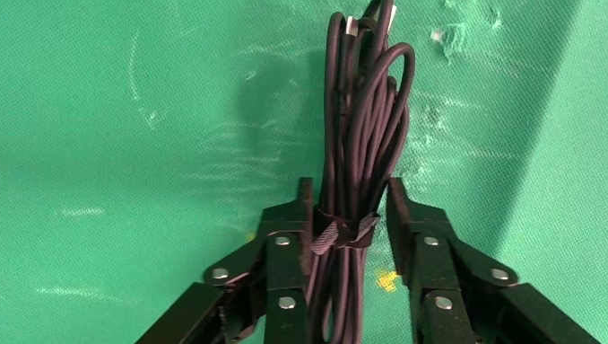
1. depth from camera for pixel (447, 271)
10.2 centimeters
2. I'd like the distance from the camera to pixel (182, 328).
9.0 centimeters
3. Tell me the distance between the camera and pixel (481, 180).
17.3 centimeters
4. Which is nearer to us in this shot, pixel (515, 32) or pixel (11, 328)?
pixel (515, 32)
5. What's the as-the-crow-flies distance from pixel (117, 121) to pixel (449, 82)?
14.8 centimeters
